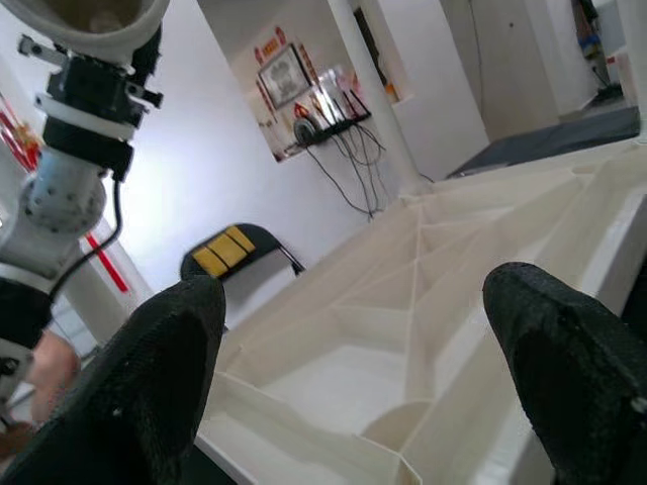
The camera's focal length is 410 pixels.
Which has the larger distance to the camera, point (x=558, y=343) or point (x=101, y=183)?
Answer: point (x=101, y=183)
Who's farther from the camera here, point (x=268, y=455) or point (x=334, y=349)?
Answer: point (x=334, y=349)
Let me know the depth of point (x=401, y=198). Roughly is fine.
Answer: approximately 73cm
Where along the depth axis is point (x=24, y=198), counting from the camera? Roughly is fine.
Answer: approximately 32cm
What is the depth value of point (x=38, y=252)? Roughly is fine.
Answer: approximately 33cm
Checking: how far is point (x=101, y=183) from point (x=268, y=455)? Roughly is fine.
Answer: approximately 25cm
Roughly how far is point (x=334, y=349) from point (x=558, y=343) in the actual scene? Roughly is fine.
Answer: approximately 35cm
